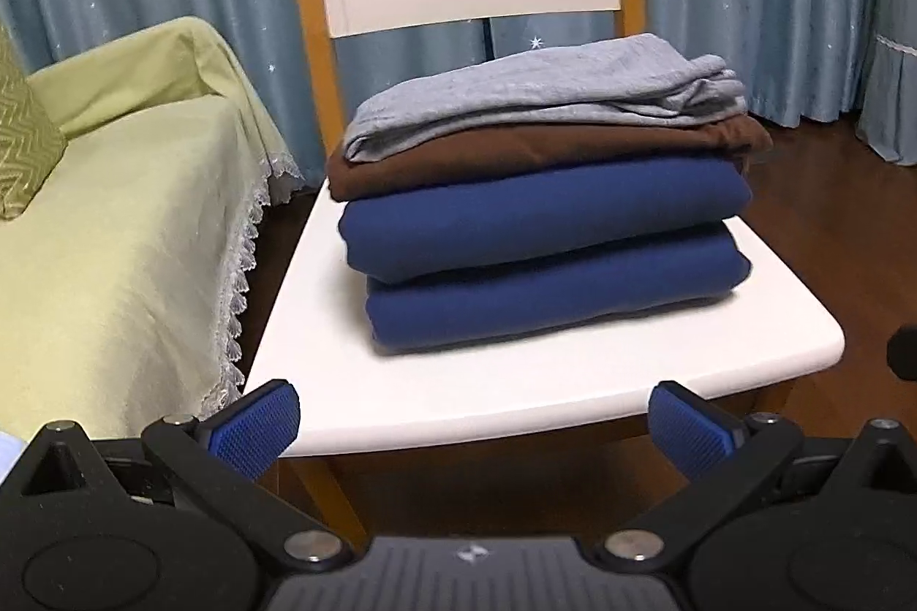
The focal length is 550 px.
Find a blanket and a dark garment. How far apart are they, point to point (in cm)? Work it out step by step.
Blanket: pixel (409, 234), depth ≈ 27.9 cm
Dark garment: pixel (502, 149), depth ≈ 27.6 cm
Gap across the image ≈ 6.5 cm
Depth gap = 27.9 − 27.6 = 0.3 cm
Total distance = √(gap across the image² + depth gap²) = √(6.5² + 0.3²) = 6.5 cm
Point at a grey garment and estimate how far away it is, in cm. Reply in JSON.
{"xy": [636, 80], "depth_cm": 28.1}
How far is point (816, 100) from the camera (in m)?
1.443
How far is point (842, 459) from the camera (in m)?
0.074
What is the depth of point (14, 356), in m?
0.391
